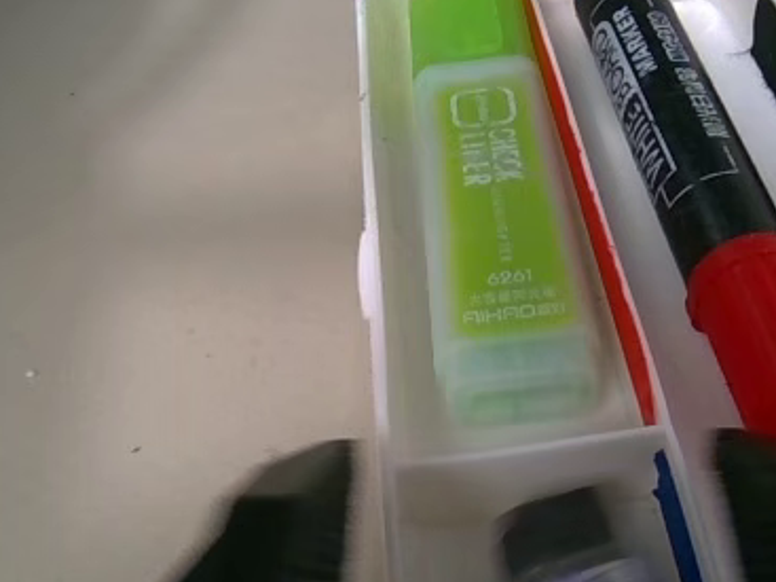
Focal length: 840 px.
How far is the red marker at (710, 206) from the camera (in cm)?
13.6
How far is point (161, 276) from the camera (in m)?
0.17
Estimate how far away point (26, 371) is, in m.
0.15
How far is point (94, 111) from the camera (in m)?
0.20
